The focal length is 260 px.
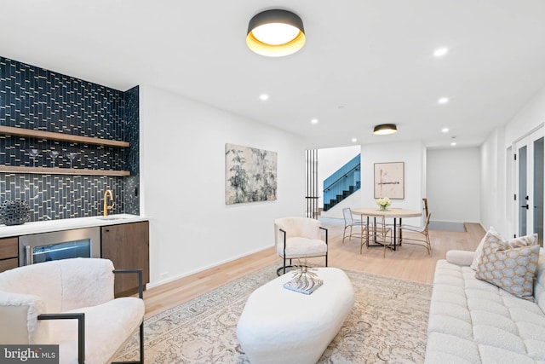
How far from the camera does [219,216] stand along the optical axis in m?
4.38

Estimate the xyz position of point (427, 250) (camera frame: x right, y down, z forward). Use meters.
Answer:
(3.02, 1.32, 5.14)

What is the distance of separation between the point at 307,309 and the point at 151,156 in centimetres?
269

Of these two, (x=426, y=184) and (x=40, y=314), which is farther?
(x=426, y=184)

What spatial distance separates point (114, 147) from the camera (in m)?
3.58

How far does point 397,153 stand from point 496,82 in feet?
14.9

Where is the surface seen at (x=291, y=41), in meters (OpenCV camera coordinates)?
(0.16, -1.14, 2.15)

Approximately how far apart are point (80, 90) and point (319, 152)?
9.52 m

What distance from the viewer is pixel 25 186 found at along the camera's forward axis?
2805 mm

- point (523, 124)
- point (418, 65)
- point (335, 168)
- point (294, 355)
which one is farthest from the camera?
point (335, 168)

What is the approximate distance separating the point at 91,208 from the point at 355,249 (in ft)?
15.0

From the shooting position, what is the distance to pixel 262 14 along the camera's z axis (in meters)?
1.95

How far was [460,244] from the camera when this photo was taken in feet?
19.0

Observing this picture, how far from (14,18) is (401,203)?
8.20 m

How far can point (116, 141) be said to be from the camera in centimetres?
346

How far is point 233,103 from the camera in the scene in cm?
414

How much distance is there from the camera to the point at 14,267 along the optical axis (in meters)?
2.29

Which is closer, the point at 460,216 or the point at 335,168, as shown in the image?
the point at 460,216

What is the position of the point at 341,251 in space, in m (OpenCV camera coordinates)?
(1.36, 1.37, 5.24)

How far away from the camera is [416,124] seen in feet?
18.1

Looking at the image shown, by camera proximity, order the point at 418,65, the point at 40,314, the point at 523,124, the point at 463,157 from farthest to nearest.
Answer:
the point at 463,157 → the point at 523,124 → the point at 418,65 → the point at 40,314

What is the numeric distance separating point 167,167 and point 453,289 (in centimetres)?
344

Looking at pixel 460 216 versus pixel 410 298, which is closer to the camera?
pixel 410 298
